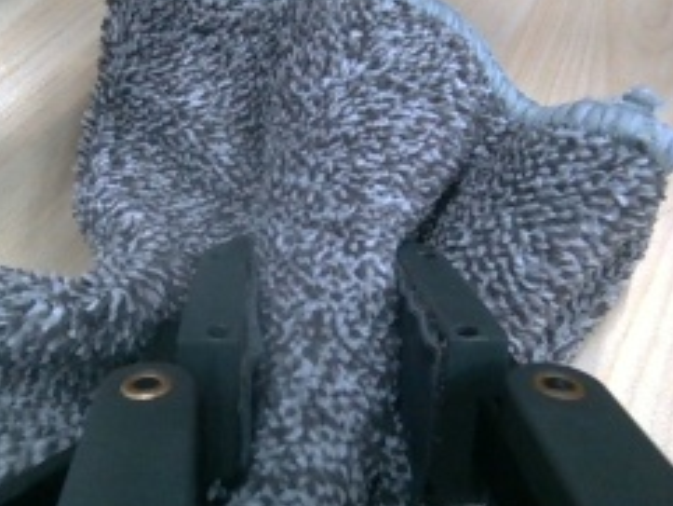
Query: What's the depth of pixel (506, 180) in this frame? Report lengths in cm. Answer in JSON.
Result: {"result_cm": 10.1}
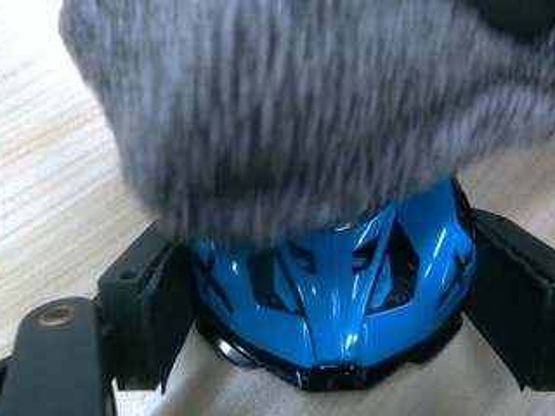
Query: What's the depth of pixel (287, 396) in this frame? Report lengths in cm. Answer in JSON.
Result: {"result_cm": 9.1}
